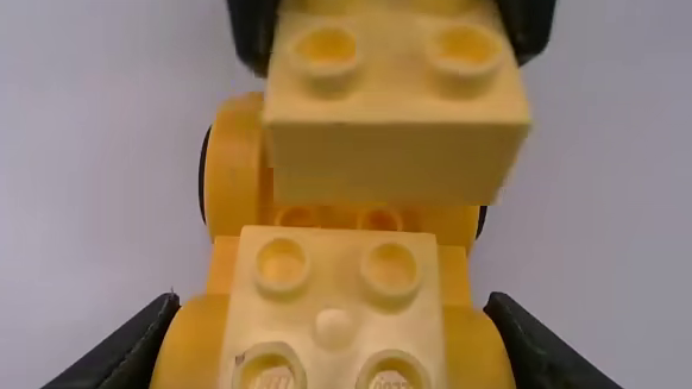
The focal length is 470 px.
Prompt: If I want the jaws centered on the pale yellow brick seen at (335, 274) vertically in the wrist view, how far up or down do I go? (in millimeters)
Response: 24 up

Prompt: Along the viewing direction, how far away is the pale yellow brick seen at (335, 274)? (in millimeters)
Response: 72

